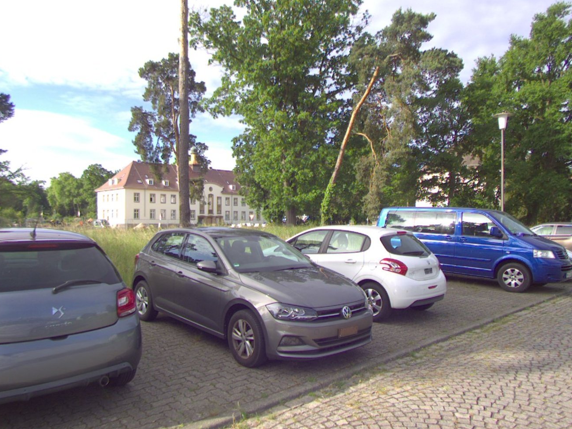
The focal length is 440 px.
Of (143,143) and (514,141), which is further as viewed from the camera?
(514,141)

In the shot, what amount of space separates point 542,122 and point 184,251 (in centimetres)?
5674

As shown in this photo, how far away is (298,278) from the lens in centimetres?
510

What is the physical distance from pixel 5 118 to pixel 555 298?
4473 centimetres

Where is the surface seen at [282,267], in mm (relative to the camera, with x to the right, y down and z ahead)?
(-51, 628, 5382)

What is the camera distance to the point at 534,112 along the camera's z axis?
68002mm

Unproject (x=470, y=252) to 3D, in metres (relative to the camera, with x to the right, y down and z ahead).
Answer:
(4.54, 0.91, 11.26)

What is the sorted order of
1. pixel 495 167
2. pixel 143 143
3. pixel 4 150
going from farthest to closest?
1. pixel 143 143
2. pixel 495 167
3. pixel 4 150

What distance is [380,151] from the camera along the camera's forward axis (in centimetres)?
4212

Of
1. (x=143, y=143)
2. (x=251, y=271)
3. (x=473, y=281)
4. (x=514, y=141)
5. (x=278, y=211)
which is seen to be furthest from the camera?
(x=278, y=211)

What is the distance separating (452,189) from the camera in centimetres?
4765

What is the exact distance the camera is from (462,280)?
11.6m

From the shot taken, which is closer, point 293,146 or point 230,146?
point 293,146

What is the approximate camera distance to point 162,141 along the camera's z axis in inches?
2109

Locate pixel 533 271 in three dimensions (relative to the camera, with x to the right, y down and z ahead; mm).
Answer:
(5610, 1251, 10461)

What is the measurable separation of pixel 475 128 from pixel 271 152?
75.7ft

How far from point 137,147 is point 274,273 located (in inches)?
1982

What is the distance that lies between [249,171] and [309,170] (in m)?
31.0

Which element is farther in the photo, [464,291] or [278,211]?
[278,211]

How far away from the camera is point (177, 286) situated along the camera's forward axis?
5.74 metres

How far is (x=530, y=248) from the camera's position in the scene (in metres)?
10.4

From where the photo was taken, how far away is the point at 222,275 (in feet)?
17.1

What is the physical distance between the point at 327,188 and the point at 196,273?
36.7 metres
